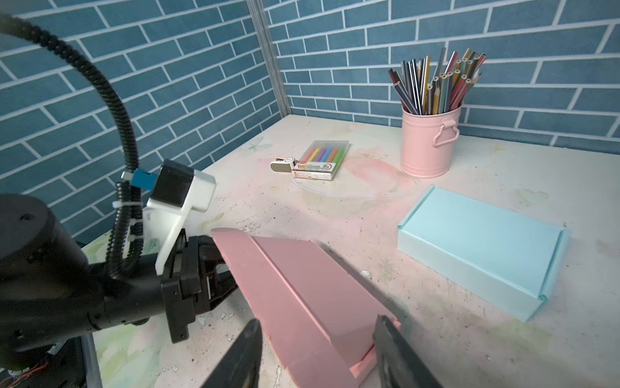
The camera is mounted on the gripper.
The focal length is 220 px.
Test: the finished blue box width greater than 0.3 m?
No
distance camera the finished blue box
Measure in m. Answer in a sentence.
It's roughly 0.251 m from the lens.
